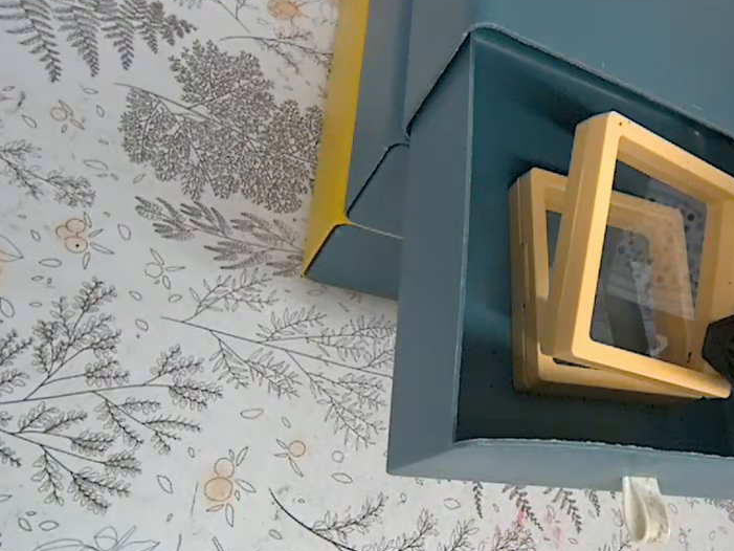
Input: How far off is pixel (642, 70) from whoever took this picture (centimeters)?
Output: 28.4 cm
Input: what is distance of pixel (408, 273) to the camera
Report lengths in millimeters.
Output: 274 mm
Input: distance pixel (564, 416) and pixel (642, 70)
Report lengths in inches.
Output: 5.6 in
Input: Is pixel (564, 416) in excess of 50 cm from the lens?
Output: no
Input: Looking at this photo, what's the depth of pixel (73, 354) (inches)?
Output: 15.2 in
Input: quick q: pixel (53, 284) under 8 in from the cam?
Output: no
